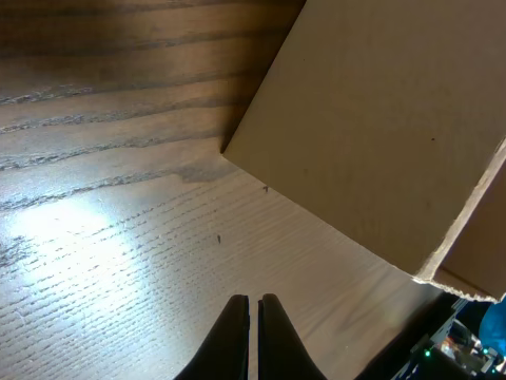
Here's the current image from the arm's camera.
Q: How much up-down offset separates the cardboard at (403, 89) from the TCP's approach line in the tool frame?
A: up: 2.1 inches
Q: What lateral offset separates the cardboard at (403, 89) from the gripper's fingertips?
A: right: 1.9 inches
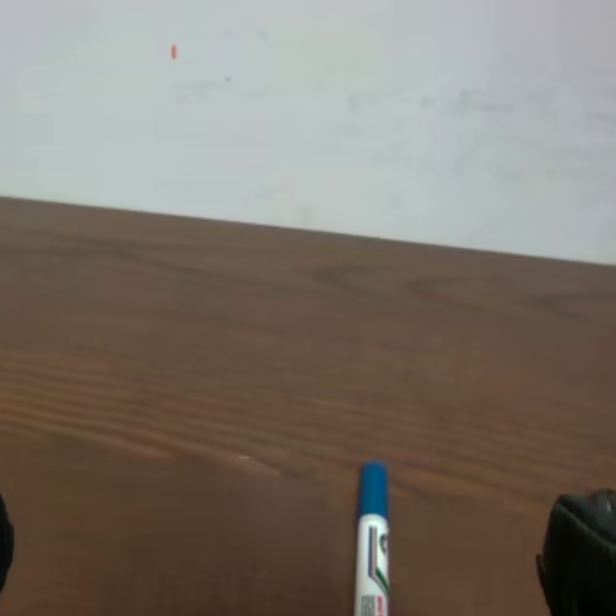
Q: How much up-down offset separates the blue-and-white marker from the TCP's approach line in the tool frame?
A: down: 5.6 inches
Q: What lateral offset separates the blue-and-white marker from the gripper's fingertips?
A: right: 1.7 inches
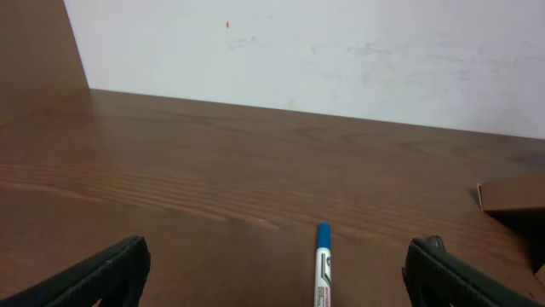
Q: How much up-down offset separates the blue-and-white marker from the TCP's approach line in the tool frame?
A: down: 5.6 inches
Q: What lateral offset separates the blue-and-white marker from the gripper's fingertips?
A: right: 1.7 inches
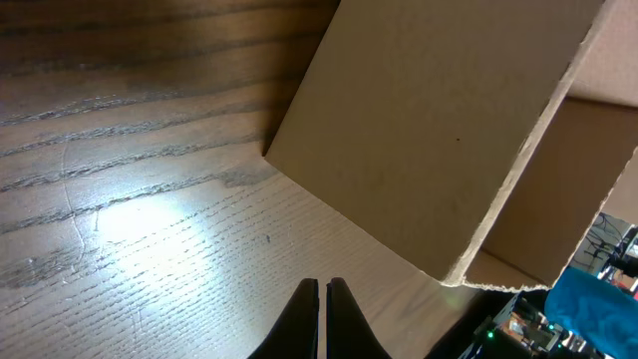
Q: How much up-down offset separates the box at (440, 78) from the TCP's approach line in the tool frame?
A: up: 2.2 inches
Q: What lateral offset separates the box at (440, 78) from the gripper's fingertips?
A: right: 1.5 inches
